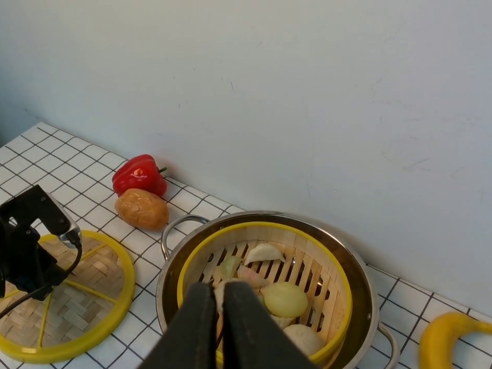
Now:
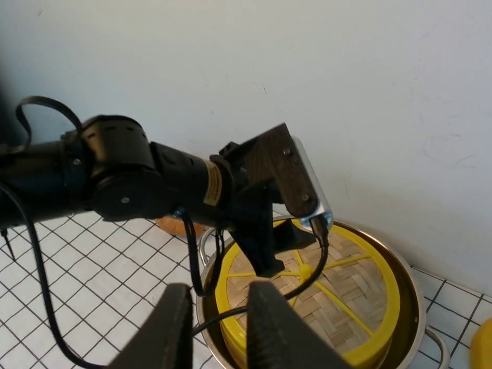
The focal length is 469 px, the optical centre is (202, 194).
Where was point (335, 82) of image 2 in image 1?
[299, 82]
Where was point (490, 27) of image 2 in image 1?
[448, 34]
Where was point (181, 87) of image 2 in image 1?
[148, 80]
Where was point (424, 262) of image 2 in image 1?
[379, 261]
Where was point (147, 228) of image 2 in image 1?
[109, 219]
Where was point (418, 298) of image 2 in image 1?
[372, 295]
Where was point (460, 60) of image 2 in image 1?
[419, 66]
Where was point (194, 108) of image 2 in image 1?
[161, 102]
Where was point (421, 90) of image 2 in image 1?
[381, 93]
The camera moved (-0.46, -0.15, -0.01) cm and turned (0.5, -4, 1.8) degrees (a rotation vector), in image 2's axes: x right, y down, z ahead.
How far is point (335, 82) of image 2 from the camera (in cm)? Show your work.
Match in image 1: (299, 82)
Lens distortion: small
Corrected for the turn = (299, 82) rotated by (-0.5, 4, -1.8) degrees = (330, 81)
Shift in x = 330 - 335 = -5 px, too small to triangulate
Depth ≈ 58.2 cm
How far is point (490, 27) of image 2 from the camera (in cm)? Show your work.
Match in image 1: (448, 34)
Lens distortion: small
Corrected for the turn = (448, 34) rotated by (-0.5, 4, -1.8) degrees = (485, 24)
Shift in x = 485 - 490 = -5 px, too small to triangulate
Depth ≈ 44.4 cm
